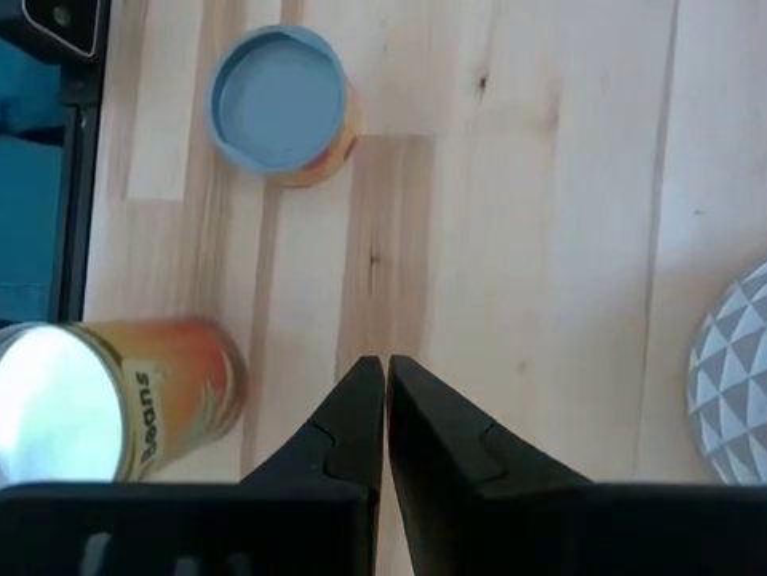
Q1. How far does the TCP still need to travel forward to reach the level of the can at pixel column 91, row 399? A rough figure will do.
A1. 5cm

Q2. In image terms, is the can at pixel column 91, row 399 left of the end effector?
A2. yes

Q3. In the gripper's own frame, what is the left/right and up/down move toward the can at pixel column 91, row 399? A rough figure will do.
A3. left by 9cm; down by 4cm

